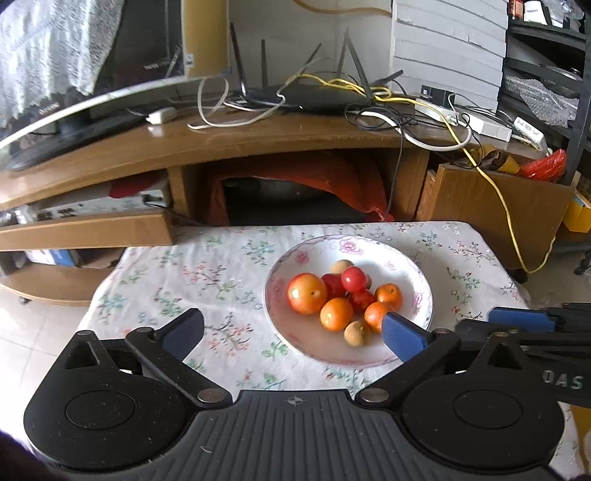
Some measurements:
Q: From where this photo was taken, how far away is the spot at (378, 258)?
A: Roughly 33.8 cm.
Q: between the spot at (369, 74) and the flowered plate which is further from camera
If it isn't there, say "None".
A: It would be the spot at (369, 74).
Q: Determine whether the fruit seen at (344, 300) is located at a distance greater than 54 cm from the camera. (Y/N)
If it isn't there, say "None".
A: N
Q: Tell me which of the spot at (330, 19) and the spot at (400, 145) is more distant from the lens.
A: The more distant is the spot at (330, 19).
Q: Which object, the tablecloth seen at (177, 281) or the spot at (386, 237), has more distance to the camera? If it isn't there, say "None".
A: Farther: the spot at (386, 237)
